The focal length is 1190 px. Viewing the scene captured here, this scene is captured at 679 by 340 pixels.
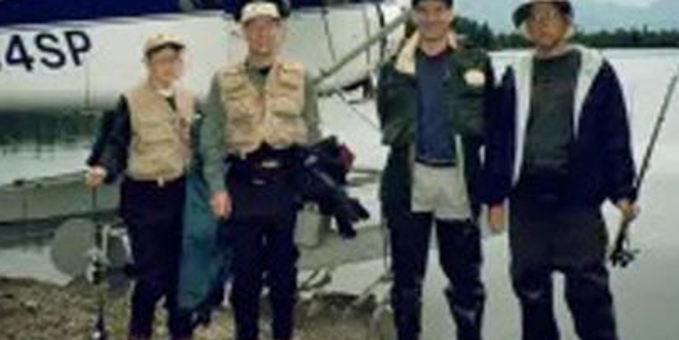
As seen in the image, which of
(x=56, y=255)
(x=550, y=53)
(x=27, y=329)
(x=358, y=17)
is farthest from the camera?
(x=358, y=17)

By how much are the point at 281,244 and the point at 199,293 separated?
42cm

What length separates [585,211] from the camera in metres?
4.48

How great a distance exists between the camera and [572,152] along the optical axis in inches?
175

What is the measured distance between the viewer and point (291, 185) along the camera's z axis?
472 cm

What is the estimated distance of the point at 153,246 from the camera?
15.7 feet

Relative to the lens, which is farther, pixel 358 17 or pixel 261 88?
pixel 358 17

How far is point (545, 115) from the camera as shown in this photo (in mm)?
4484

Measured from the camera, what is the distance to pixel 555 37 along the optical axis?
14.7 ft

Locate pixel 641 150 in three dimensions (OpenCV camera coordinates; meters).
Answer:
(4.81, -0.31, 19.03)

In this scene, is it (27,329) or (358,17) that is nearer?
(27,329)

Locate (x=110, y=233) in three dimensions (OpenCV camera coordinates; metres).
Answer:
(-1.39, 0.38, 7.15)

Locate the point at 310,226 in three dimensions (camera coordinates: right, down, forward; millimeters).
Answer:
(-188, 359, 7562)

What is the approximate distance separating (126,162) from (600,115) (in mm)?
1894

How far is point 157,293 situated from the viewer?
4.88 m

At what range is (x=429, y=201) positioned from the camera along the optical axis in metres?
4.65

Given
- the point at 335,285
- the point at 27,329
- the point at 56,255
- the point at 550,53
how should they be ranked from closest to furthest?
1. the point at 550,53
2. the point at 27,329
3. the point at 56,255
4. the point at 335,285

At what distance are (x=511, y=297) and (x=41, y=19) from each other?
383 centimetres

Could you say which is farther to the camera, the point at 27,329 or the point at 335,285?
the point at 335,285

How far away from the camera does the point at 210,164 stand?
15.3 feet

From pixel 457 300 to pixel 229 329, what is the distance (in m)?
1.67

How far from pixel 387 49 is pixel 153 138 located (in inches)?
245

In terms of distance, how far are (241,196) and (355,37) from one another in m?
5.84
